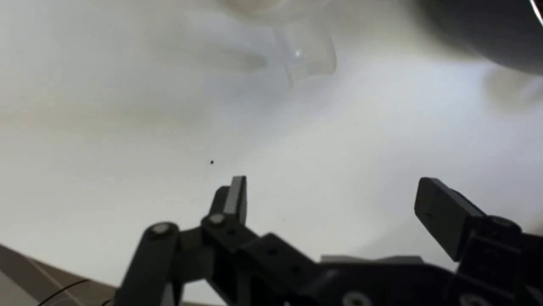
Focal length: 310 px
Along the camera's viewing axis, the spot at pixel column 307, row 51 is twenty-five centimetres out.
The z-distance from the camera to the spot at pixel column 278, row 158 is twenty-eight centimetres.
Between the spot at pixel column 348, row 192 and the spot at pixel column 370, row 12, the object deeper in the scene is the spot at pixel column 348, row 192.
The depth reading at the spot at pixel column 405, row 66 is twenty-six centimetres.
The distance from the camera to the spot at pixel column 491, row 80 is twenty-seven centimetres.
